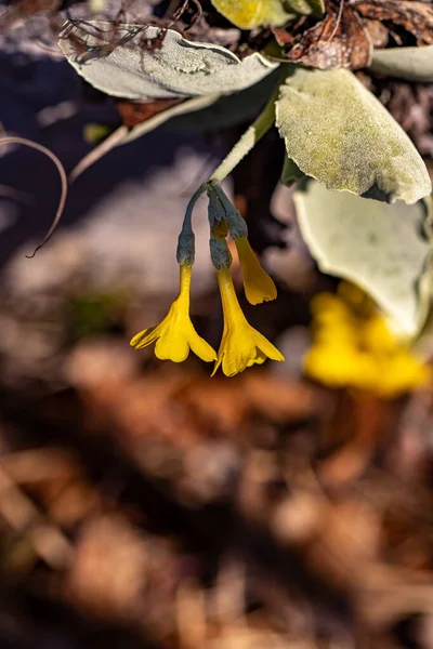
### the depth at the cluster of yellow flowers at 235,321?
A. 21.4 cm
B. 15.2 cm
A

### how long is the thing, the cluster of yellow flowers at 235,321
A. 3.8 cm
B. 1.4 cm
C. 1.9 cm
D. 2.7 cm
A

